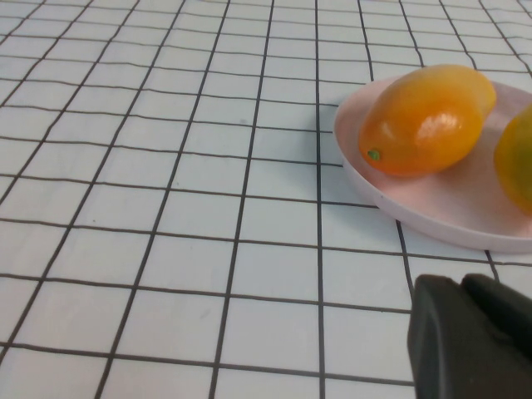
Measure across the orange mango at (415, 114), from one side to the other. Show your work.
Real size ≈ 6.5 cm
Opposite edges: (380, 97), (474, 144)
Size in the image = √((474 − 380)² + (144 − 97)²) = 105 px
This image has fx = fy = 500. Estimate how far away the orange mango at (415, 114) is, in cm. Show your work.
Depth = focal length × real size / size in the image = 500 × 6.5 / 105 = 31.0 cm
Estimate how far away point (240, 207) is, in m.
0.312
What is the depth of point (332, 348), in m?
0.241
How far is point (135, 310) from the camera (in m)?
0.255
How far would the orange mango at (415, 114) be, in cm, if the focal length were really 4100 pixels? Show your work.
Depth = focal length × real size / size in the image = 4100 × 6.5 / 105 = 253.8 cm
